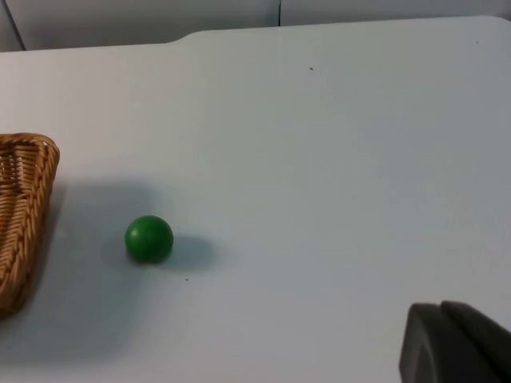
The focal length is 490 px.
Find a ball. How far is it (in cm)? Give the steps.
Position in the image: (149, 238)
Endpoints: (124, 239), (173, 239)
Size in the image = 173 - 124 = 49 px
Physical size: about 4.4 cm
Depth = focal length * physical size / size in the image = 490 * 4.4 / 49 = 44.0 cm
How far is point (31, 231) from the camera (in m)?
0.438
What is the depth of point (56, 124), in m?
0.604
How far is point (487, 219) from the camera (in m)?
0.501
